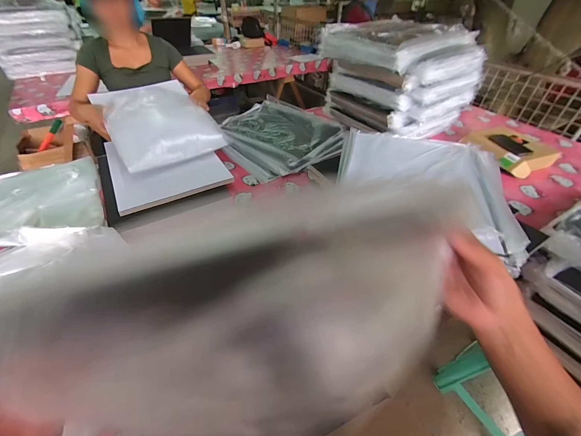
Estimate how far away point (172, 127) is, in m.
1.014
